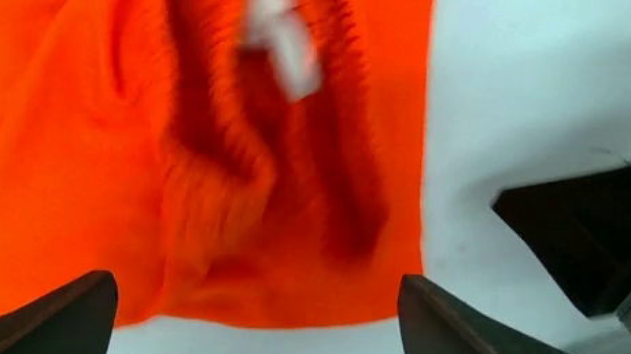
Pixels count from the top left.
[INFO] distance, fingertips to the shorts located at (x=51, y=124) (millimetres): 150
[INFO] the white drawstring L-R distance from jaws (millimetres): right by 6
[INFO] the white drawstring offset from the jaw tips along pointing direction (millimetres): 141
